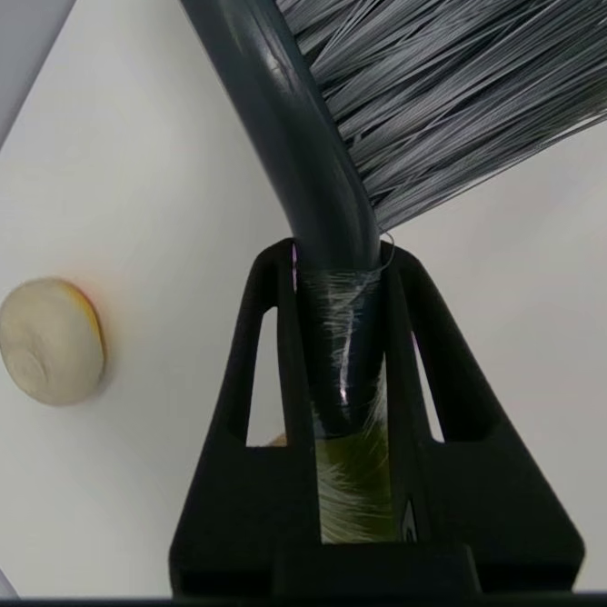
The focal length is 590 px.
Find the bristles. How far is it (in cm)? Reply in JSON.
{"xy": [459, 70], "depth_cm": 10.6}
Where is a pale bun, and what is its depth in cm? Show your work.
Position in the image: (51, 342)
Endpoints: (37, 279), (66, 406)
Span in the image = √((66 − 37)² + (406 − 279)²) = 130 px
Actual span ≈ 6.9 cm
Depth = focal length × actual span / span in the image = 590 × 6.9 / 130 = 31.3 cm
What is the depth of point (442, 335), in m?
0.095
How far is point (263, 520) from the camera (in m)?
0.068
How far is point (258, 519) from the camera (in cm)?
6.8
